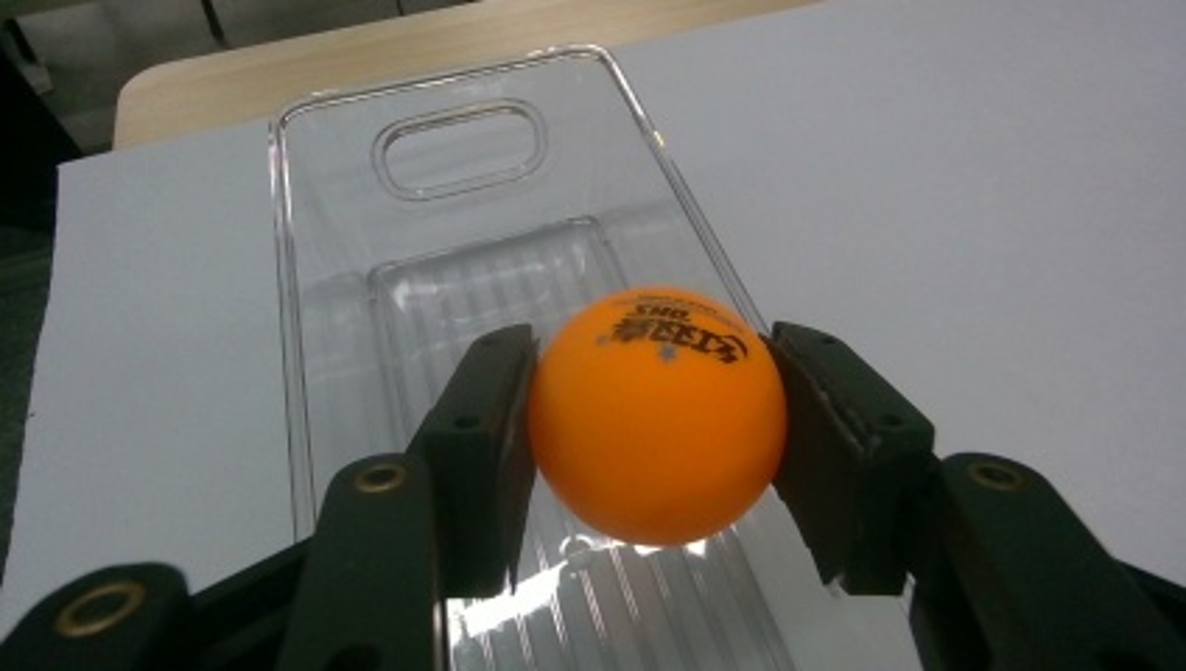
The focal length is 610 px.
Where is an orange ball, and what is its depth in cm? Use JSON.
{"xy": [655, 403], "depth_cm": 7.6}
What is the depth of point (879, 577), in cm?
7.3
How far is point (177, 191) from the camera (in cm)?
25.9
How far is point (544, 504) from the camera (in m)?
0.187
